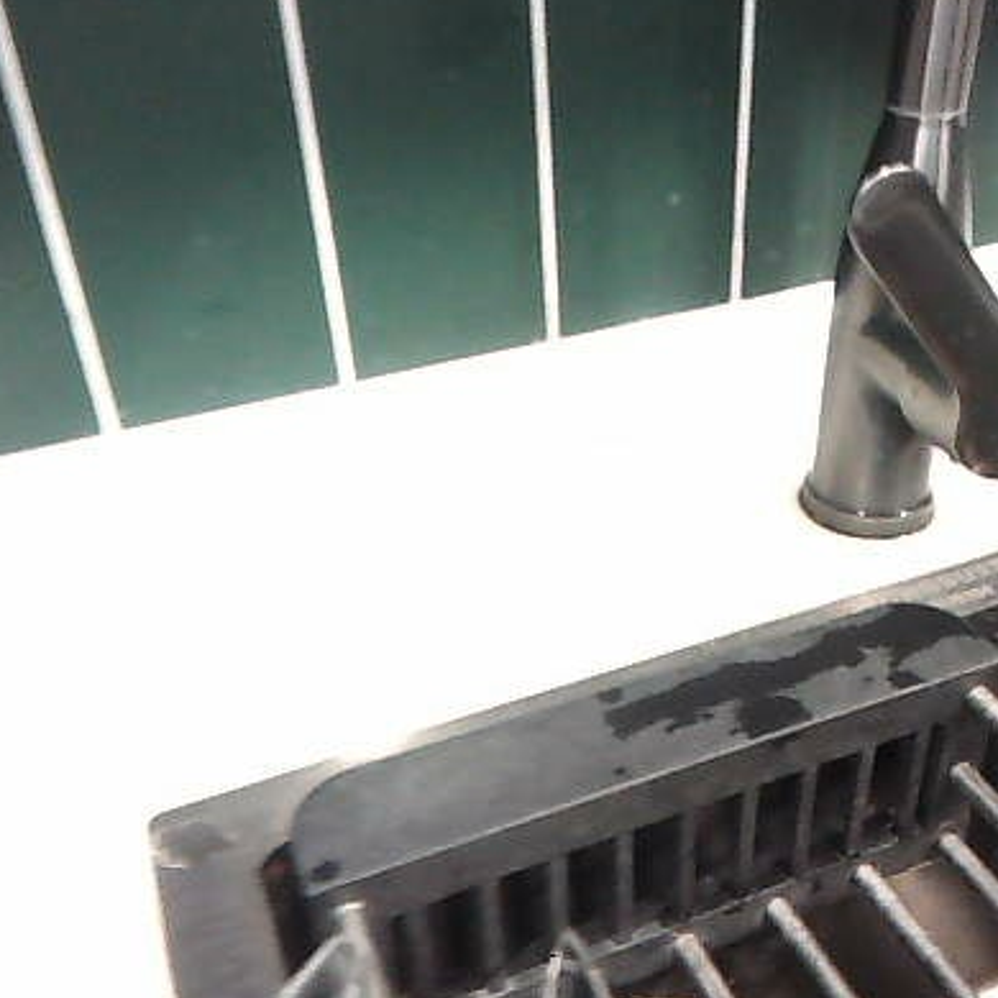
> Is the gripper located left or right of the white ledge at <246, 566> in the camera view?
Right
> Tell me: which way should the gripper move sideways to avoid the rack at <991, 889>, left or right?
Left
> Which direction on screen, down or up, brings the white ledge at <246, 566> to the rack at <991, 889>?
Down
